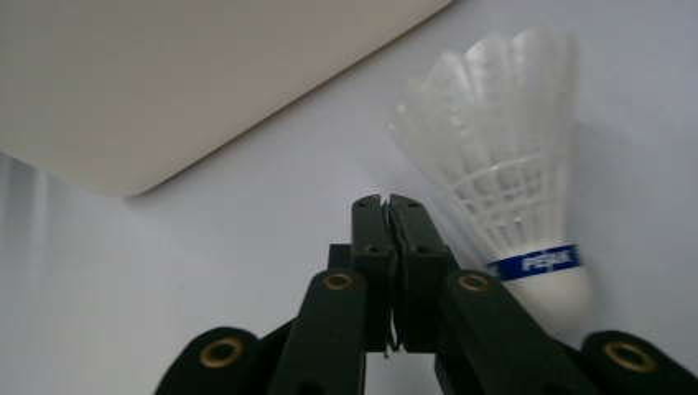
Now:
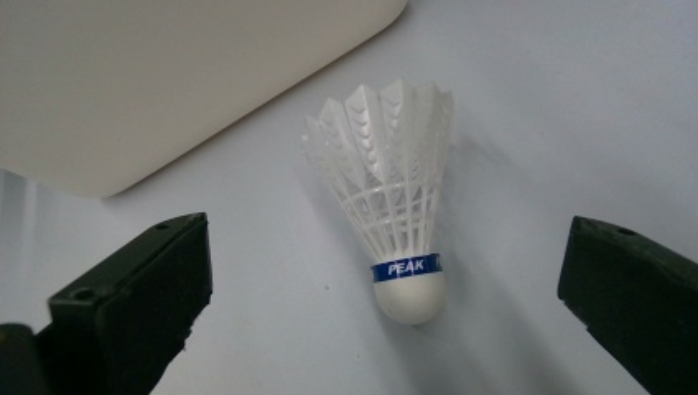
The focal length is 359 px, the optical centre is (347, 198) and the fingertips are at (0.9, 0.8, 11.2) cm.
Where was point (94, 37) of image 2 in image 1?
out of view
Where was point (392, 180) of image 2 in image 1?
[527, 150]
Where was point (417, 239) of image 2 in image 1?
[553, 226]
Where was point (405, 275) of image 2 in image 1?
[543, 271]
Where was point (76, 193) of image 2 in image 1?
[98, 190]
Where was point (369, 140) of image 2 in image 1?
[497, 102]
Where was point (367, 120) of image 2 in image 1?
[496, 77]
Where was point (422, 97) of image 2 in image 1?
[558, 47]
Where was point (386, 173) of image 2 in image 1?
[518, 142]
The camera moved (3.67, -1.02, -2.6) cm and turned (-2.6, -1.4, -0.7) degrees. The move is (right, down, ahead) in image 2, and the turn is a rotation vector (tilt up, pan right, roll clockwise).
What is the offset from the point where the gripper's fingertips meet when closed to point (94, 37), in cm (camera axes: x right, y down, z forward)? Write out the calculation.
In image 1: out of view, so can't triangulate
Depth by eye ~ 13.9 cm
Right of the camera = (x - centre x) * depth / focal length = (94 - 347) * 13.9 / 359 = -9.8 cm
Down from the camera = (y - centre y) * depth / focal length = (37 - 198) * 13.9 / 359 = -6.2 cm
From the fingertips = (right, down, depth) - fingertips = (-9.8, -6.2, 13.9) - (0.9, 0.8, 11.2) = (-10.7, -7.0, 2.7) cm
Would closing now pinch that exact spot? no
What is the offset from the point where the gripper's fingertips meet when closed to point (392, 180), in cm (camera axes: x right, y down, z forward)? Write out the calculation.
In image 1: (527, 150)
Lens distortion: small
Corrected for the turn = (527, 150) rotated by (2.6, 1.4, 0.7) degrees = (540, 135)
Shift in x = 540 - 392 = 148 px
Pixels from centre = 540 - 347 = 193 px
Depth = (focal length * move right - pixels from centre * move ahead) / shift = (359 * 3.67 - 193 * (-2.6)) / 148 = (1317.53 - (-501.8)) / 148 = 1819.33 / 148 = 12.3 cm
Right of the camera = (x - centre x) * depth / focal length = (392 - 347) * 12.3 / 359 = 1.5 cm
Down from the camera = (y - centre y) * depth / focal length = (180 - 198) * 12.3 / 359 = -0.6 cm
From the fingertips = (right, down, depth) - fingertips = (1.5, -0.6, 12.3) - (0.9, 0.8, 11.2) = (0.6, -1.4, 1.1) cm
Would closing now pinch that exact spot? maybe
